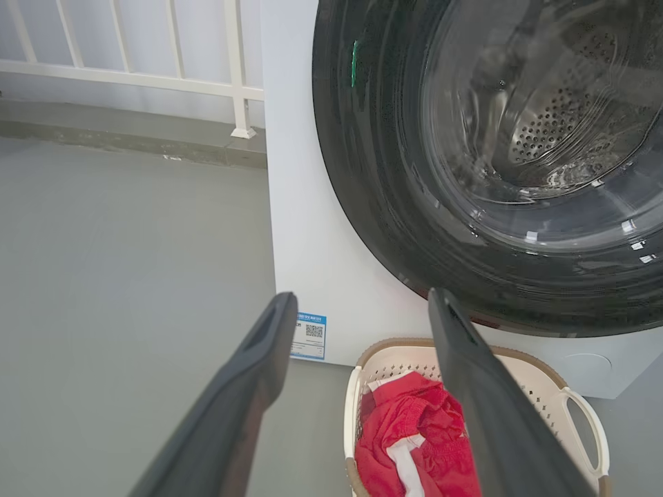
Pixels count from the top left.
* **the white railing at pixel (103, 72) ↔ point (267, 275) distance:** 94.4 centimetres
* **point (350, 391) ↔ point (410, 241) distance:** 18.4 centimetres
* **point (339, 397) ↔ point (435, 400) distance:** 15.9 centimetres
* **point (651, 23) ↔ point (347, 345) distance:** 51.7 centimetres
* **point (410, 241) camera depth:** 37.2 centimetres
